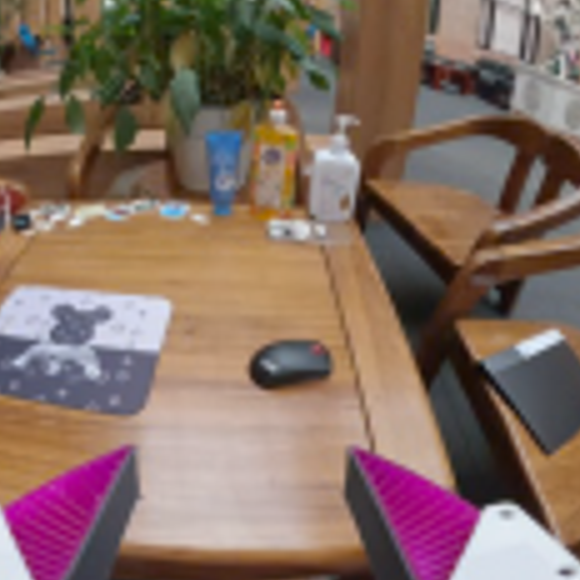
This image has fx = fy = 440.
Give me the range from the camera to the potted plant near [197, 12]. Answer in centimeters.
101.7
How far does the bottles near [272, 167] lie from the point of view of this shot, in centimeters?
76.3
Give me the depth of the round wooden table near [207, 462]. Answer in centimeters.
40.1
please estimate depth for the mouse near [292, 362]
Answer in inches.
19.3
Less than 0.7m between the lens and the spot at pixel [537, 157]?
no
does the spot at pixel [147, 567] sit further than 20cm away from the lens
yes
